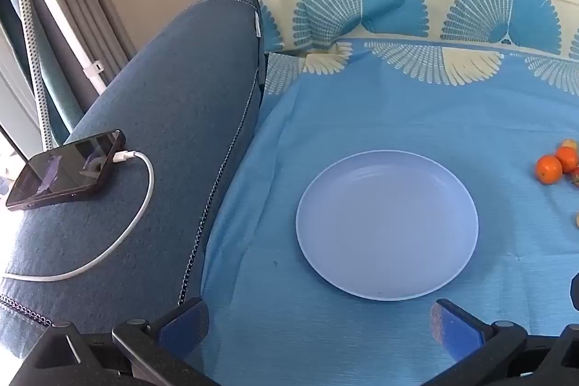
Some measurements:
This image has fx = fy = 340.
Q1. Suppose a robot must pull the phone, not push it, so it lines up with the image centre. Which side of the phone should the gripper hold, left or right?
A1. right

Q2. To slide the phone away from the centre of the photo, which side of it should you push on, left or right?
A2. right

